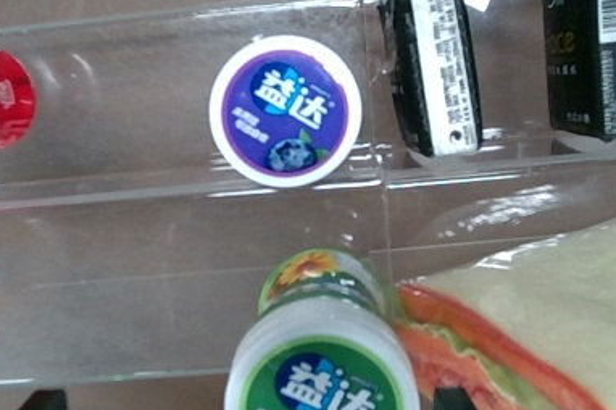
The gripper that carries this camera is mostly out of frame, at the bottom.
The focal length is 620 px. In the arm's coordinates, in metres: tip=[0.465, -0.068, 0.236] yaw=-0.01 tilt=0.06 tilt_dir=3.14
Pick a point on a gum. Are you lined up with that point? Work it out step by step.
Gum: pixel (321, 396)
Where the gripper would land: (264, 366)
Gap right in the picture: about 0.016 m
Gap up in the picture: about -0.009 m
Picture right, in the arm's axes = (cos(yaw), sin(yaw)) = (cos(-0.01), sin(-0.01)) = (1.000, -0.010)
Picture up, in the arm's axes = (-sin(yaw), cos(yaw)) = (0.010, 1.000)
Move = gap right * picture right + gap up * picture up = 0.016 * (1.000, -0.010) + (-0.009) * (0.010, 1.000) = (0.016, -0.009) m
Target = tip + move = (0.465, -0.068) + (0.016, -0.009) = (0.481, -0.077) m
Distance to move = sqrt(0.016^2 + (-0.009)^2) = 0.018 m
Lined up (within 0.02 m)? 0.018 < 0.02, so yes
